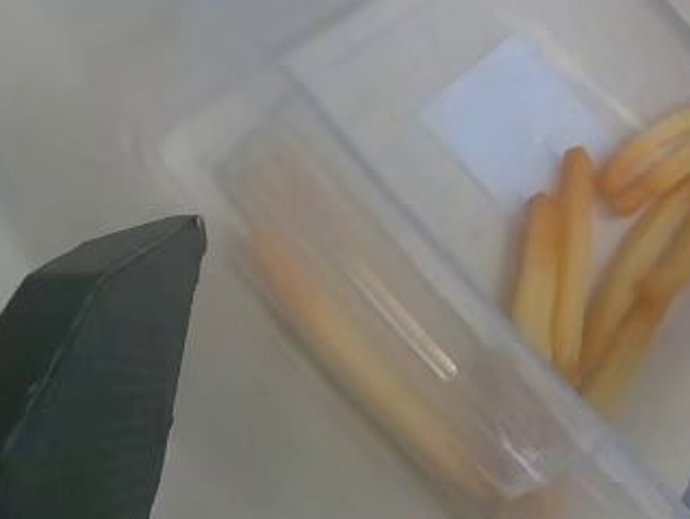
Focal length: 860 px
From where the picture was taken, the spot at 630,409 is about 7.6 inches away.
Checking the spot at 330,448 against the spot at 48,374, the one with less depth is the spot at 48,374.
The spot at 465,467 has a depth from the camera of 6.5 inches.
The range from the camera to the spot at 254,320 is 6.4 inches.
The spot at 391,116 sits 7.7 inches from the camera.
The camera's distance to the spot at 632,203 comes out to 8.1 inches.
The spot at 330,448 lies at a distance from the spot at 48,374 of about 3.9 inches.
